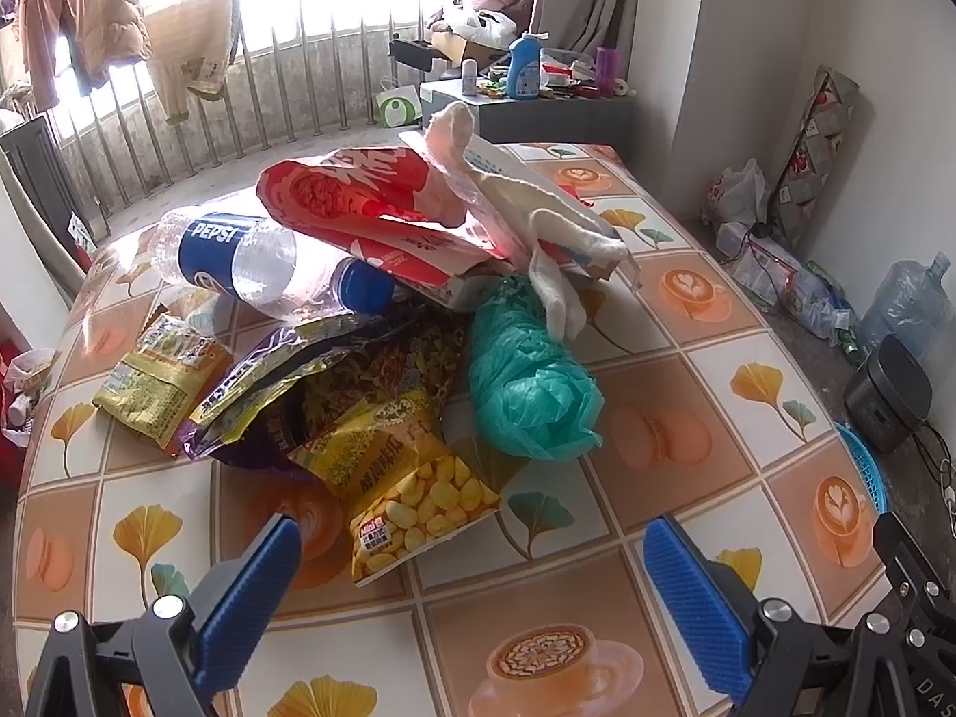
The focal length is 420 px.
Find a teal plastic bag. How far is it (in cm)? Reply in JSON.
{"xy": [526, 390], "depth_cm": 17.1}
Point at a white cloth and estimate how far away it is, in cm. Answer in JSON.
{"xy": [536, 219], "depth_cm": 20.6}
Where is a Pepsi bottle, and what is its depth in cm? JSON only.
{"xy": [242, 260], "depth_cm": 22.8}
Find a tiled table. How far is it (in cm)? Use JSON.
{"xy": [563, 670], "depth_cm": 14.7}
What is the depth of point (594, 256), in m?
0.197
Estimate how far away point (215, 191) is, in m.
1.490
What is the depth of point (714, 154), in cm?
105.8
